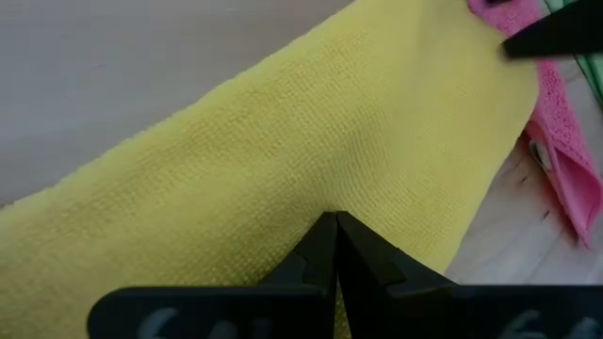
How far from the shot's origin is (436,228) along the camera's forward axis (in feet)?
0.373

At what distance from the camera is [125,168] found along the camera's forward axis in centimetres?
7.6

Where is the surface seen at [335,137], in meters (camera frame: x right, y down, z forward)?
(0.010, -0.011, 0.101)

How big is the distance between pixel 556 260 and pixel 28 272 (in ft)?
0.616

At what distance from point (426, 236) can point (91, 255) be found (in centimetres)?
10.3

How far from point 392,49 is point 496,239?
0.283 feet

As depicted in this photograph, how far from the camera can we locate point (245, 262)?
88 millimetres

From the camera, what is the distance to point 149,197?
0.261 ft

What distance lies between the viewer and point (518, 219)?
0.130 metres

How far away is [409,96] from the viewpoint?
0.120 metres

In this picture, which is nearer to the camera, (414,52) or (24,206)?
(24,206)

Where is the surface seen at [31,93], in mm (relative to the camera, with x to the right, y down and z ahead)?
(-60, -17, 66)

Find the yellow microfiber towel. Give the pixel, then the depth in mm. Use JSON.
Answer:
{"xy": [312, 132], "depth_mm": 98}

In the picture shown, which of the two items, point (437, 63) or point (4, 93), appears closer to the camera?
point (4, 93)

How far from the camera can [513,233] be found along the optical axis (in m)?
0.126

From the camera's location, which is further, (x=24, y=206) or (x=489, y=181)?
(x=489, y=181)

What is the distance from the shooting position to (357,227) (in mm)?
89

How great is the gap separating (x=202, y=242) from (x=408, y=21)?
0.373 ft
